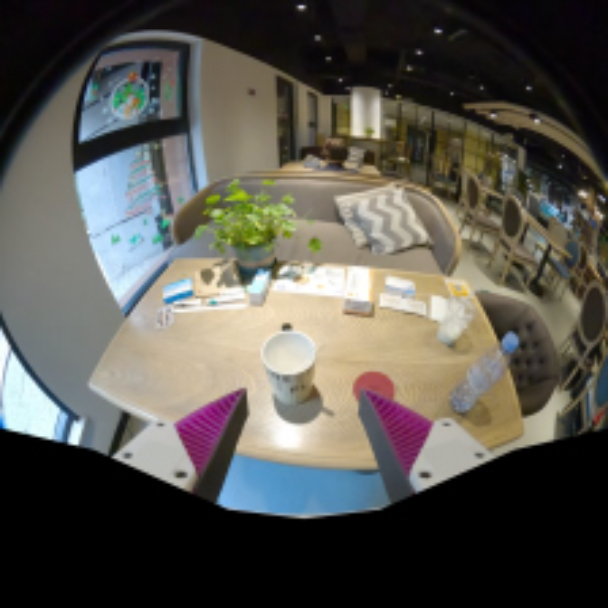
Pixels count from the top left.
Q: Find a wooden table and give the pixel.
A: (191, 340)
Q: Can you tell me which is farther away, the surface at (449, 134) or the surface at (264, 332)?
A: Out of the surface at (449, 134) and the surface at (264, 332), the one further from the camera is the surface at (449, 134).
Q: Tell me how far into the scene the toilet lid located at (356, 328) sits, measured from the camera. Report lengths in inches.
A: No toilet lid in view, so I can't say.
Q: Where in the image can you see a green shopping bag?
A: I don't see the green shopping bag anywhere in the frame.
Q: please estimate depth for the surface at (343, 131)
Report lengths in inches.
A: The surface at (343, 131) is at a depth of 175.8 in.
